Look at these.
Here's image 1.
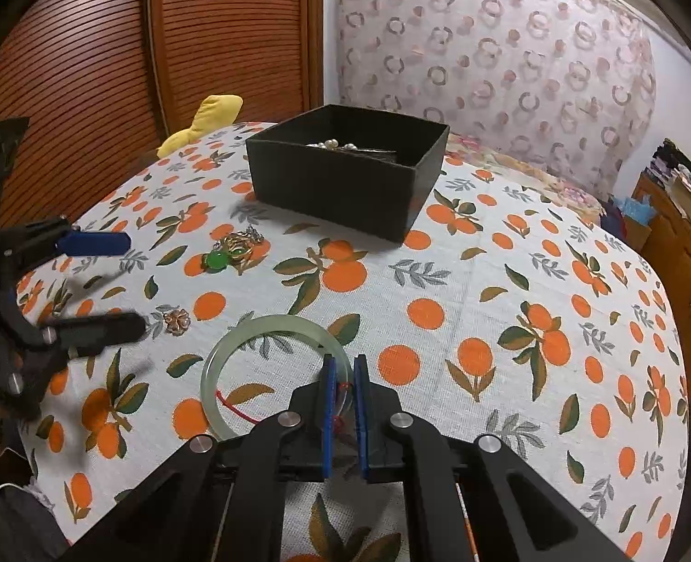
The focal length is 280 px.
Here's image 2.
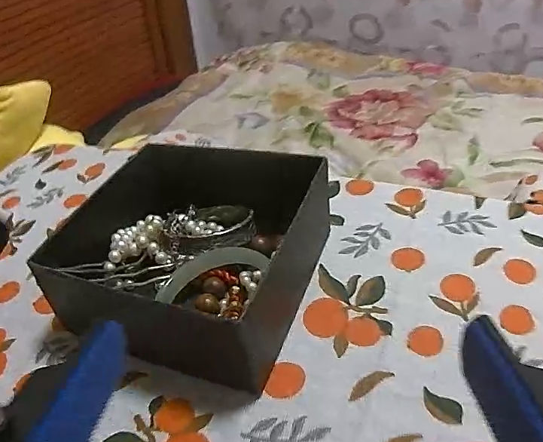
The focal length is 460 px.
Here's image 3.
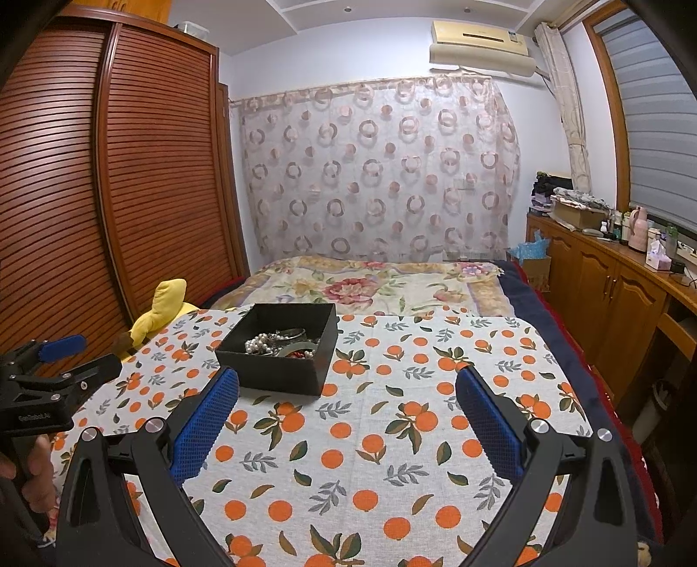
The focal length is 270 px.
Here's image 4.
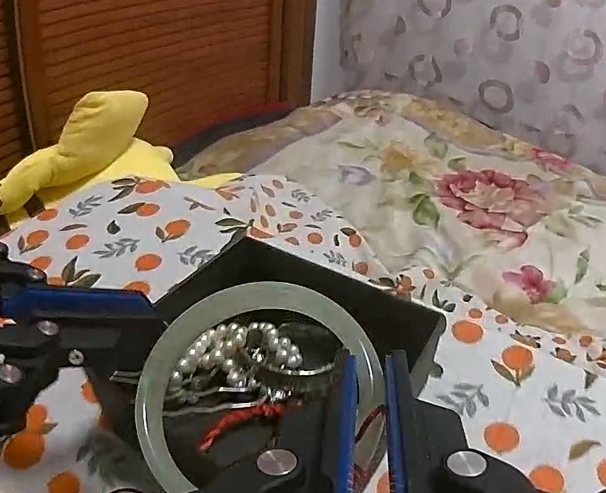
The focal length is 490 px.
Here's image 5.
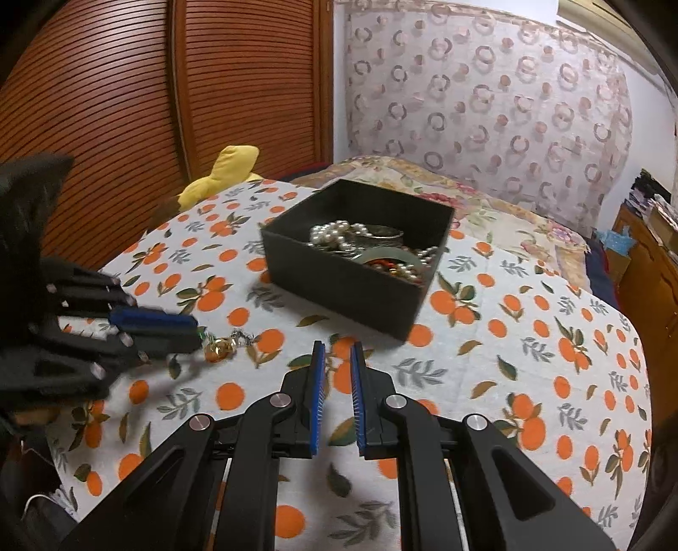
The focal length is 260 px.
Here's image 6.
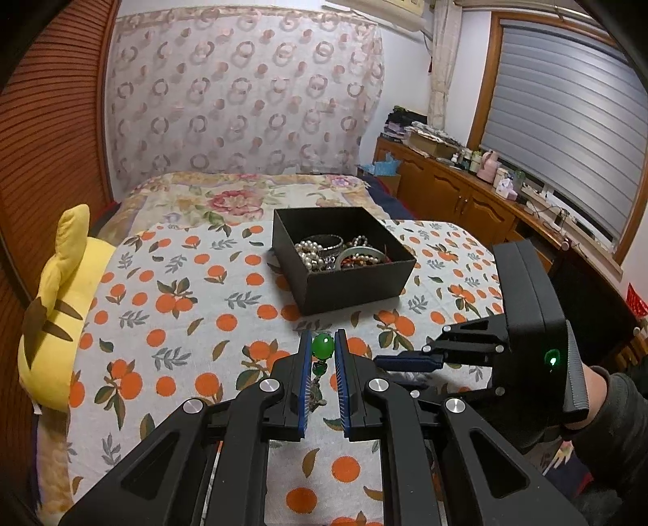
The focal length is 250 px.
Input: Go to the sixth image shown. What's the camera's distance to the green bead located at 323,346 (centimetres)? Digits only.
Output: 12.1
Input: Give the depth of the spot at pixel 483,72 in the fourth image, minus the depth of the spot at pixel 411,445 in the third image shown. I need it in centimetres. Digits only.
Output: 163.0
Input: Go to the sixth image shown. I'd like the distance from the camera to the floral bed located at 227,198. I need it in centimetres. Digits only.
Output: 106.6
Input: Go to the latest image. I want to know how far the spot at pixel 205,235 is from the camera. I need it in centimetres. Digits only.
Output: 32.7
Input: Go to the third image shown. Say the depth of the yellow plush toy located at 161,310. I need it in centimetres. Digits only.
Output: 59.2
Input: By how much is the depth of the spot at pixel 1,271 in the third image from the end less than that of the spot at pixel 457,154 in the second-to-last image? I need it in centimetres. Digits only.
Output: 147.5
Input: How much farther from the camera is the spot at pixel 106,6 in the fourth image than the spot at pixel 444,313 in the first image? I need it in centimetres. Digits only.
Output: 65.6
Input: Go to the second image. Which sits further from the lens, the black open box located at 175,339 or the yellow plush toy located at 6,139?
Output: yellow plush toy
